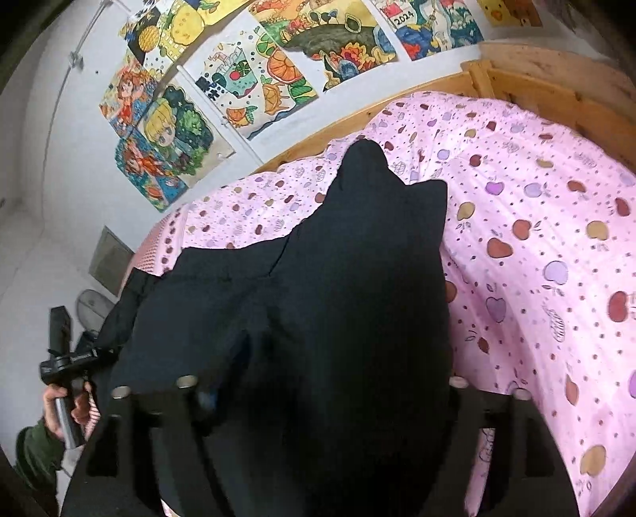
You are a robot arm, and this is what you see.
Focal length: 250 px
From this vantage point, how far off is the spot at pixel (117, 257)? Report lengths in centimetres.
117.1 cm.

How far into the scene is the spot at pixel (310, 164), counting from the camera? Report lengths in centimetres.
43.4 cm.

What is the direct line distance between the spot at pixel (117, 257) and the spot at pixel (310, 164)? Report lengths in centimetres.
146.7 cm.

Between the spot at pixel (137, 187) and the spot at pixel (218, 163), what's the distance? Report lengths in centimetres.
45.0 cm.

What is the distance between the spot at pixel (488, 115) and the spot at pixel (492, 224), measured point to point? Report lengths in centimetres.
20.4 cm.

